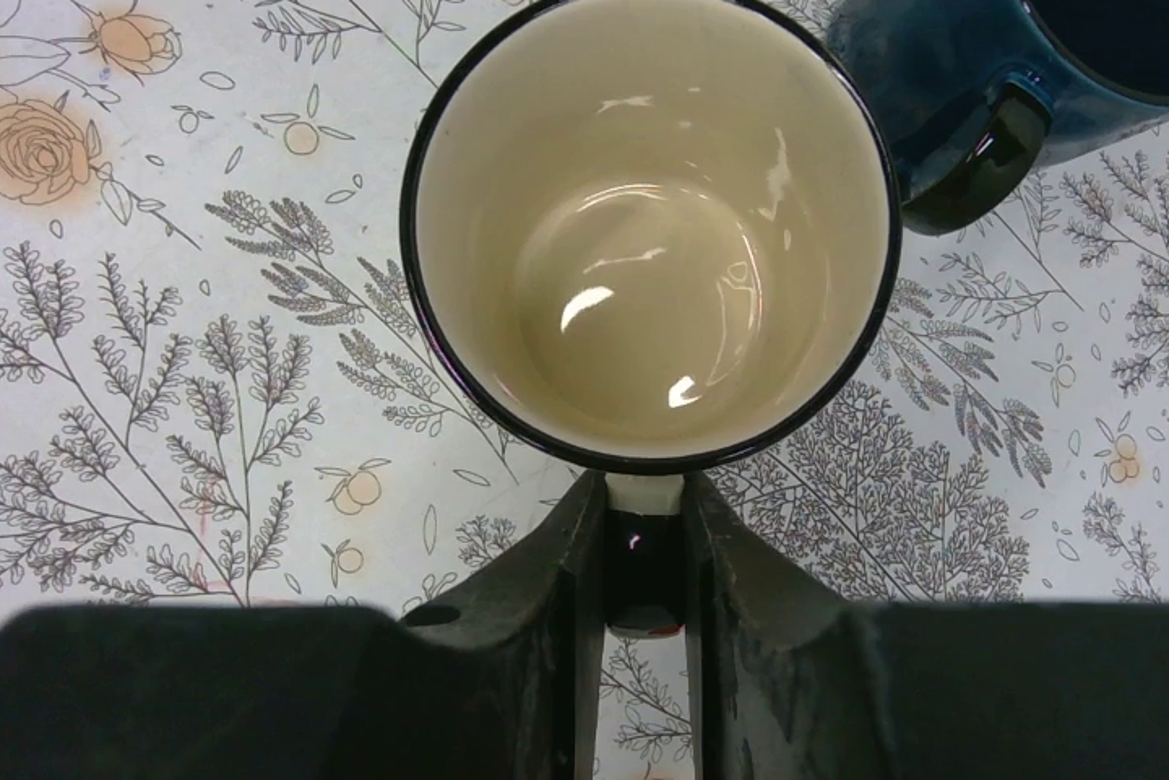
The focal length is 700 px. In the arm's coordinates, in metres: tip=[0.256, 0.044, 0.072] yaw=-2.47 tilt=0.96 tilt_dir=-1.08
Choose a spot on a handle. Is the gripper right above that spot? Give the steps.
Handle: at (987, 174)
Spot straight below the gripper: (644, 484)
Gap right in the picture ≈ 0.078 m
Gap up in the picture ≈ 0.069 m
Picture right, in the arm's axes = (cos(yaw), sin(yaw)) = (cos(-2.47), sin(-2.47)) = (-0.783, -0.622)
Picture up, in the arm's axes = (-sin(yaw), cos(yaw)) = (0.622, -0.783)
Move = gap right · picture right + gap up · picture up = 0.078 · (-0.783, -0.622) + 0.069 · (0.622, -0.783) = (-0.018, -0.103) m
New position = tip + move = (0.256, 0.044) + (-0.018, -0.103) = (0.238, -0.059) m
Distance to move = √((-0.018)² + (-0.103)²) = 0.105 m
Lined up (within 0.02 m)? 0.105 ≥ 0.02, so no
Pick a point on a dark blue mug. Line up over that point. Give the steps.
Dark blue mug: at (1007, 85)
Spot straight below the gripper: (644, 484)
Gap right in the picture ≈ 0.082 m
Gap up in the picture ≈ 0.089 m
Picture right, in the arm's axes = (cos(yaw), sin(yaw)) = (cos(-2.47), sin(-2.47)) = (-0.783, -0.622)
Picture up, in the arm's axes = (-sin(yaw), cos(yaw)) = (0.622, -0.783)
Move = gap right · picture right + gap up · picture up = 0.082 · (-0.783, -0.622) + 0.089 · (0.622, -0.783) = (-0.009, -0.121) m
New position = tip + move = (0.256, 0.044) + (-0.009, -0.121) = (0.247, -0.077) m
Distance to move = √((-0.009)² + (-0.121)²) = 0.121 m
Already lined up (within 0.02 m)? 0.121 ≥ 0.02, so no
